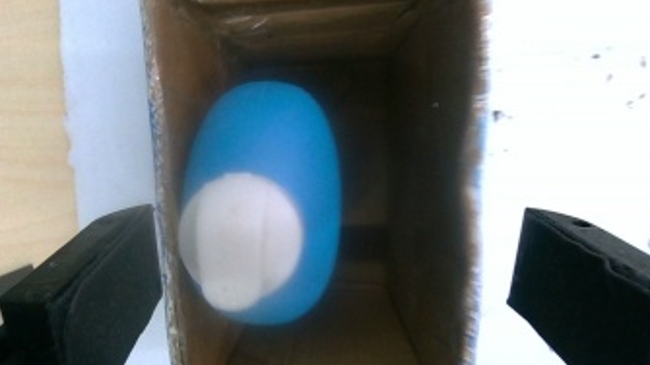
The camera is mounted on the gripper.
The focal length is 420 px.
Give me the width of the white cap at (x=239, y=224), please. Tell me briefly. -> Roughly 3.0cm.
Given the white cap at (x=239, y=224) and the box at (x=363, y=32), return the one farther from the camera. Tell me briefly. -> The box is the more distant one.
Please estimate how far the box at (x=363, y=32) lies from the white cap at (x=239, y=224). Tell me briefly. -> Just about 14.7cm.
